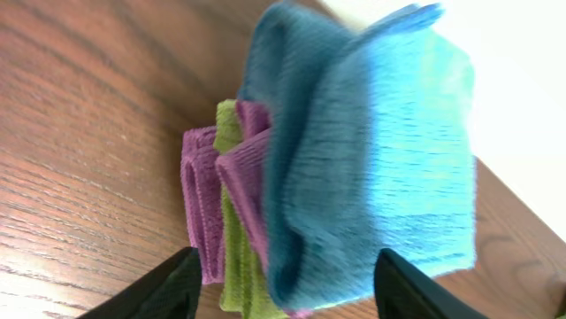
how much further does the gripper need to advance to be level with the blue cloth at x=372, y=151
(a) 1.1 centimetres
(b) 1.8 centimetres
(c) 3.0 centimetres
(c)
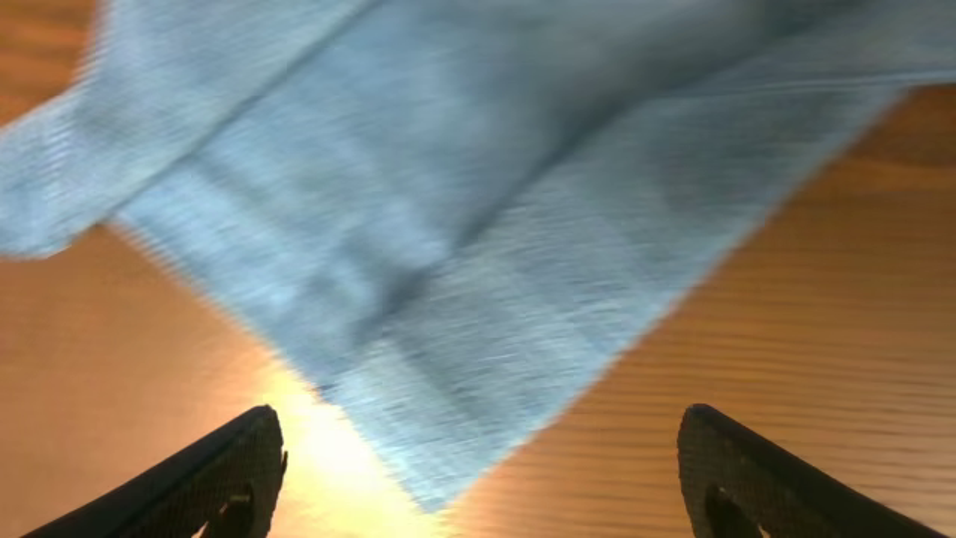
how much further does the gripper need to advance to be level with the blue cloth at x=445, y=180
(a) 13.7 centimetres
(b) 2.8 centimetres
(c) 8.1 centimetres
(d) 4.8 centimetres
(c)
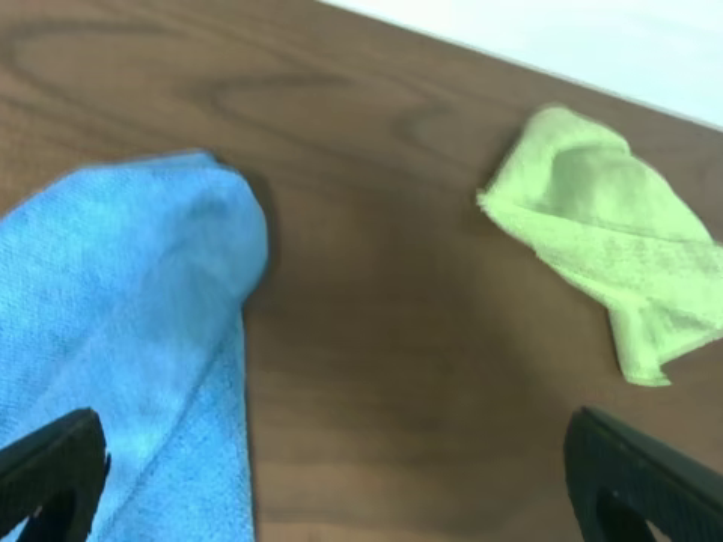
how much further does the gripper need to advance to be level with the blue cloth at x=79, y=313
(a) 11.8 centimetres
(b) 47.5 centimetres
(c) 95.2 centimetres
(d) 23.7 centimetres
(a)
